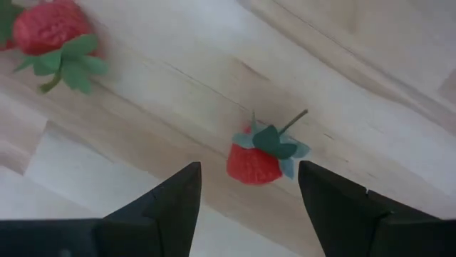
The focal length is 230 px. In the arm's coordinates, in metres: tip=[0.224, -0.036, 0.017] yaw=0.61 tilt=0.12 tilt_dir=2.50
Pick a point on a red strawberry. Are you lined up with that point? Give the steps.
Red strawberry: pixel (53, 23)
Going straight down, the gripper lands at: (249, 159)
Offset right in the image ≈ -0.089 m
Offset up in the image ≈ 0.065 m
Image right, in the arm's axes = (cos(yaw), sin(yaw)) = (cos(0.61), sin(0.61)) = (0.820, 0.573)
Image up, in the arm's axes = (-sin(yaw), cos(yaw)) = (-0.573, 0.820)
Move = offset right × image right + offset up × image up = -0.089 × (0.820, 0.573) + 0.065 × (-0.573, 0.820) = (-0.110, 0.002) m
Goal = tip + move = (0.224, -0.036) + (-0.110, 0.002) = (0.114, -0.034) m
Distance to move = √((-0.110)² + 0.002²) = 0.110 m
Lined up (within 0.02 m)? 0.110 ≥ 0.02, so no
